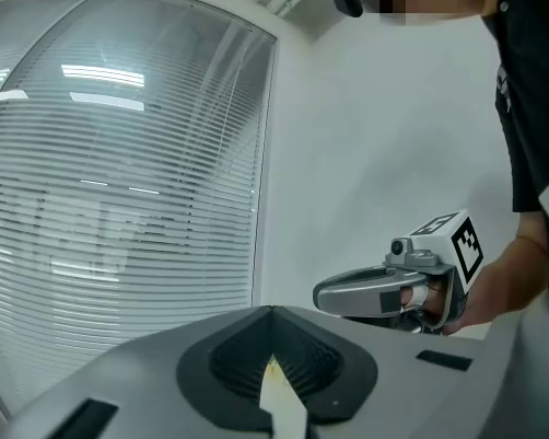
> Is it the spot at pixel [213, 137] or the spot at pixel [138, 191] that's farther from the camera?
spot at pixel [213, 137]
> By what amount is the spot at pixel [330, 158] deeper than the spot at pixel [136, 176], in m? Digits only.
0.159
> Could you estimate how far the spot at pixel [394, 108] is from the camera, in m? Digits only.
0.447
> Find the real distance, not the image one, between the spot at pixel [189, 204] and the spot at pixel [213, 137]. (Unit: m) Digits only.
0.254
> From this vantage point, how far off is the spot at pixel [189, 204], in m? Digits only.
0.485
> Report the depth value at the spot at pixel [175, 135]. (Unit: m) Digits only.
0.460
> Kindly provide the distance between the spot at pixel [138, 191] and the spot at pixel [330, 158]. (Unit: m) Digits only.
0.627
